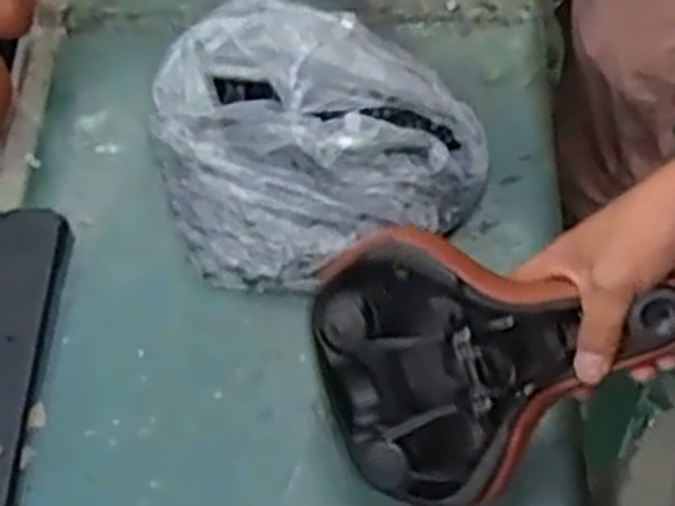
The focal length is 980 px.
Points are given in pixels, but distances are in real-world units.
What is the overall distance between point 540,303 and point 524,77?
1.259ft

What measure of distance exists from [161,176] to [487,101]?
12.24 inches

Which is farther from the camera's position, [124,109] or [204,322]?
[124,109]

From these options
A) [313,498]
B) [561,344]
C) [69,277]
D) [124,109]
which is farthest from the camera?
[124,109]

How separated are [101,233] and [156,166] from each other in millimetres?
79

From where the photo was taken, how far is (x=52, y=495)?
2.610ft

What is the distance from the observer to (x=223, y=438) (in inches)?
31.78

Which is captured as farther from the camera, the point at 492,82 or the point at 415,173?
the point at 492,82

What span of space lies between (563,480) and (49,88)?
0.619m

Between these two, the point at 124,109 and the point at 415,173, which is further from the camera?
the point at 124,109

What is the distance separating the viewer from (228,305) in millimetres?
853

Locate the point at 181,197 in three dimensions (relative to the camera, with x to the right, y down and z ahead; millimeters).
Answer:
(-139, -49, 876)

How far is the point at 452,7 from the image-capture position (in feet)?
3.220

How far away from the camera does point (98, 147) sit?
949mm

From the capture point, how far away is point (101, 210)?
90.8 centimetres

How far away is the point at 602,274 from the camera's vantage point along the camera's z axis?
1.888 ft

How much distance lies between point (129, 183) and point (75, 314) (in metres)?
0.140

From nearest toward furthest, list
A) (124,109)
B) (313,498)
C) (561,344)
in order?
1. (561,344)
2. (313,498)
3. (124,109)

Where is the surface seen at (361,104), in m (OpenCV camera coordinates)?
(0.022, -0.136, 0.897)

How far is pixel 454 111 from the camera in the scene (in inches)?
34.73

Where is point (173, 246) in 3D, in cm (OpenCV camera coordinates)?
(-14.6, -0.6, 87.5)

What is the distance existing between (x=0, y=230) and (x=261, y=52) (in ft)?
0.933

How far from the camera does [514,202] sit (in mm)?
879
